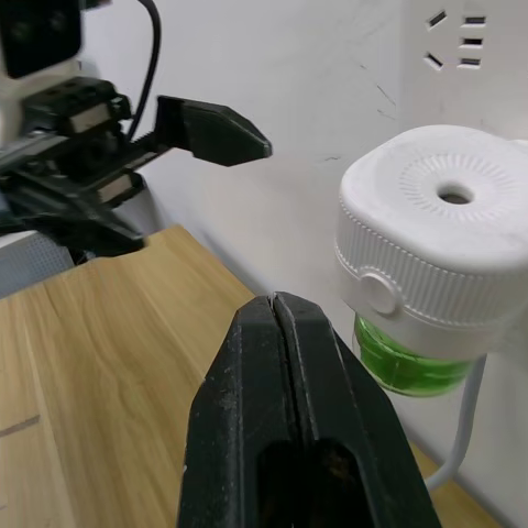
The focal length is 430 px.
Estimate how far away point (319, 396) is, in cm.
6.4
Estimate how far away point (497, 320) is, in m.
0.112
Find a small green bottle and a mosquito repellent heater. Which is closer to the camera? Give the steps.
Small green bottle: pixel (404, 363), depth ≈ 13.9 cm
Mosquito repellent heater: pixel (460, 217), depth ≈ 11.2 cm
Depths: 11.2 < 13.9
Closer: mosquito repellent heater
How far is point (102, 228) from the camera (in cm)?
14.4
